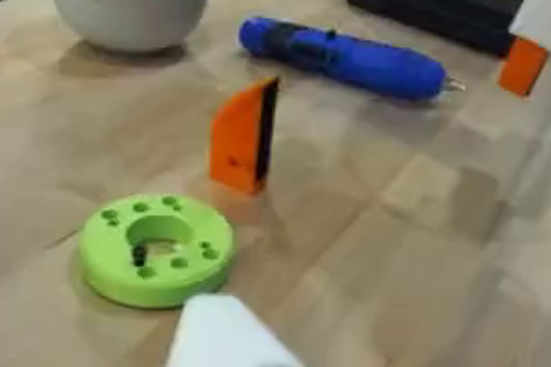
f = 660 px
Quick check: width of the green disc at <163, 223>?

84mm

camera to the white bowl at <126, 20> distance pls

572mm

